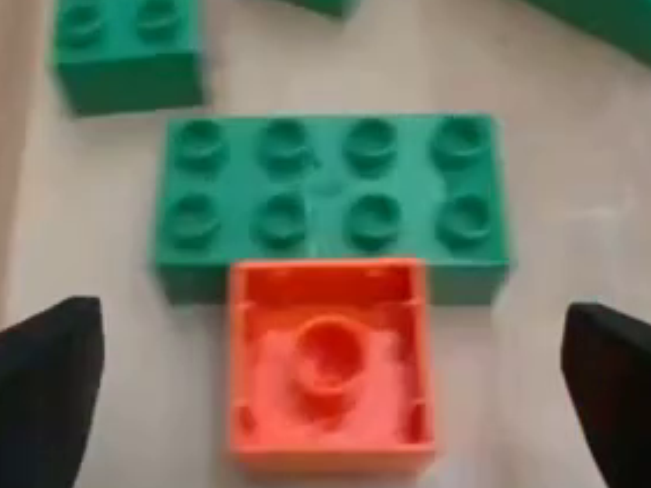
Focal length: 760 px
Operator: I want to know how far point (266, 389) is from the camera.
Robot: about 12.5cm
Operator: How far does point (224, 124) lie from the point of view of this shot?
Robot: about 13.9cm
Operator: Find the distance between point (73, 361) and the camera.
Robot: about 8.9cm
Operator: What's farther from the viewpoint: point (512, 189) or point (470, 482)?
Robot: point (512, 189)
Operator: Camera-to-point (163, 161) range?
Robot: about 13.9cm
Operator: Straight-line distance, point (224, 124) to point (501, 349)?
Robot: about 6.6cm
